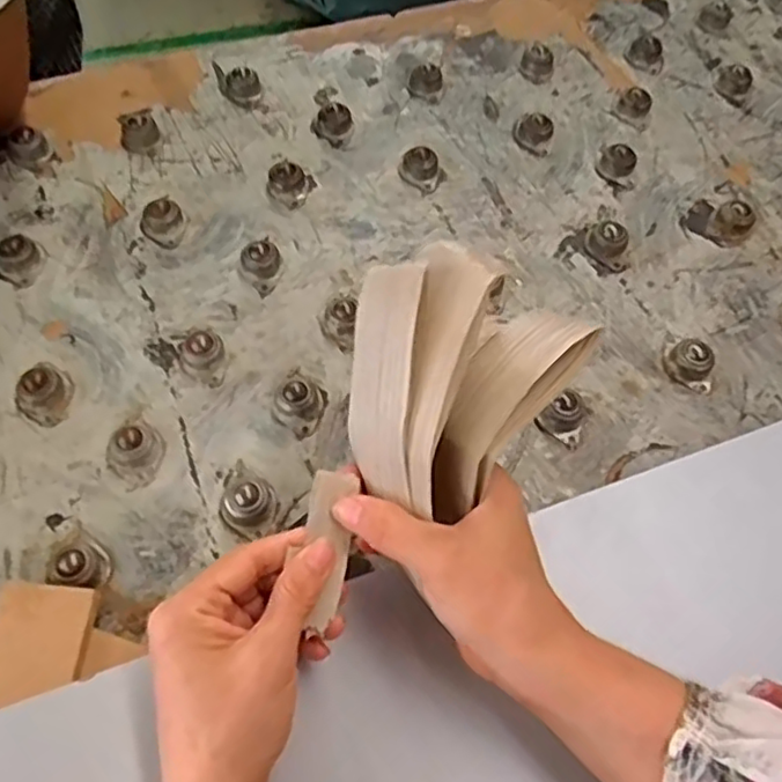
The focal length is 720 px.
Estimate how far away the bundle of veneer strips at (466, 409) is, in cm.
32.9
